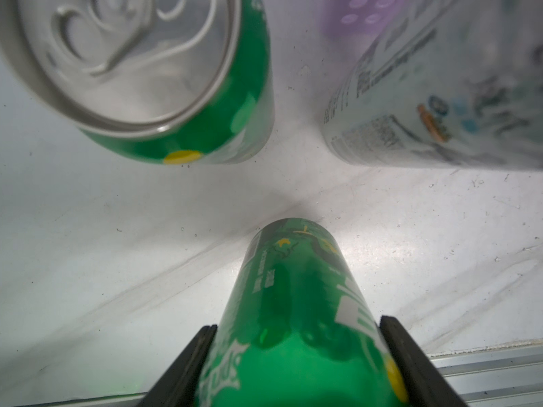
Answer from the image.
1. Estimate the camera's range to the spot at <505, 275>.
0.181 m
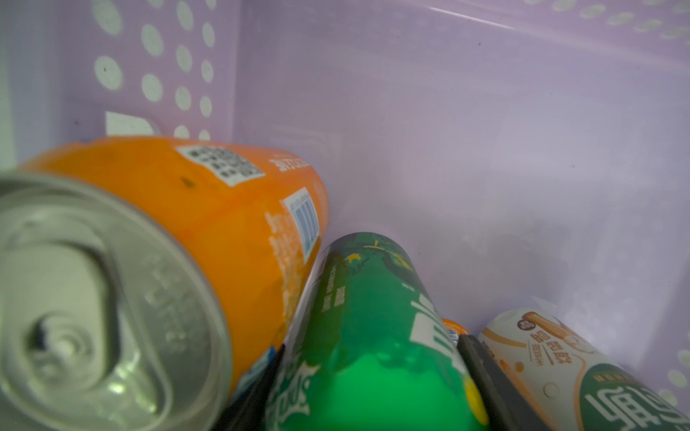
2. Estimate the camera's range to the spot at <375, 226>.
0.150 m
